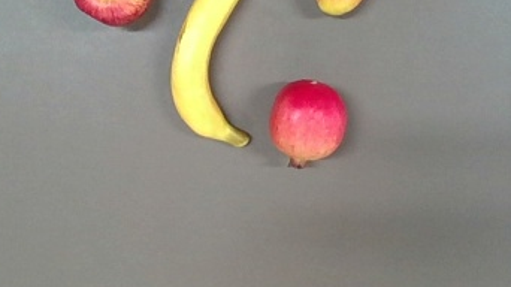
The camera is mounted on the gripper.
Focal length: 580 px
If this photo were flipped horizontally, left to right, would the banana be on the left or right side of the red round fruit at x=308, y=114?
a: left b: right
b
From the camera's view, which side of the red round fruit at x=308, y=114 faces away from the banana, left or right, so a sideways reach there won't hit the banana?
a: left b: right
b
